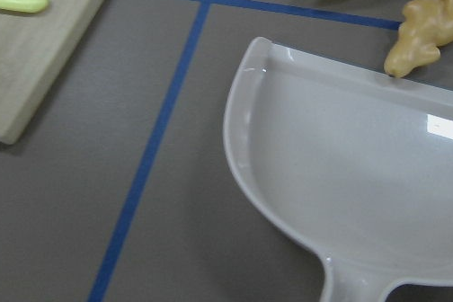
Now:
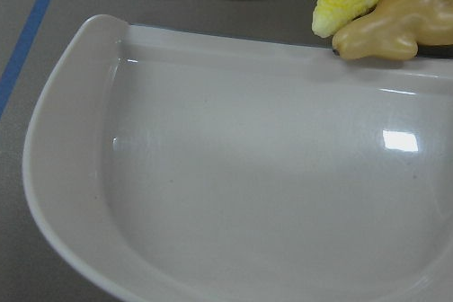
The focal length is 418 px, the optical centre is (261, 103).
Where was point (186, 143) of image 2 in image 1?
[306, 140]
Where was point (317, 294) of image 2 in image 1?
[391, 258]
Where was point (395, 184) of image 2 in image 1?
out of view
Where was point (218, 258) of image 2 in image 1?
[325, 223]
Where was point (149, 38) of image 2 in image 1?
[282, 57]
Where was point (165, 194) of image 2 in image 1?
[290, 174]
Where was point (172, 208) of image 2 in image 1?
[294, 185]
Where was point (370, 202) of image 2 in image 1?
[436, 203]
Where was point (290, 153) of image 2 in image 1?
[381, 159]
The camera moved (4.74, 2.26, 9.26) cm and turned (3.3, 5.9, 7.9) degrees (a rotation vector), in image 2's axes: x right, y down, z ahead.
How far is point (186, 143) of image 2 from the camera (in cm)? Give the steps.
Match in image 1: (306, 140)
Lens distortion: small
Corrected for the turn = (306, 140) rotated by (-3.3, -5.9, -7.9) degrees = (269, 160)
Shift in x = 269 - 186 = 83 px
Pixels from centre = 269 - 261 = 8 px
Depth = (focal length × move right - pixels from centre × move ahead) / shift = (418 × 4.74 - 8 × 9.26) / 83 = (1981.32 - 74.08) / 83 = 1907.24 / 83 = 23.0 cm
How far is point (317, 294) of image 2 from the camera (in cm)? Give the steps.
Match in image 1: (391, 258)
Lens distortion: small
Corrected for the turn = (391, 258) rotated by (-3.3, -5.9, -7.9) degrees = (369, 265)
Shift in x = 369 - 317 = 52 px
Pixels from centre = 369 - 261 = 108 px
Depth = (focal length × move right - pixels from centre × move ahead) / shift = (418 × 4.74 - 108 × 9.26) / 52 = (1981.32 - 1000.08) / 52 = 981.24 / 52 = 18.9 cm
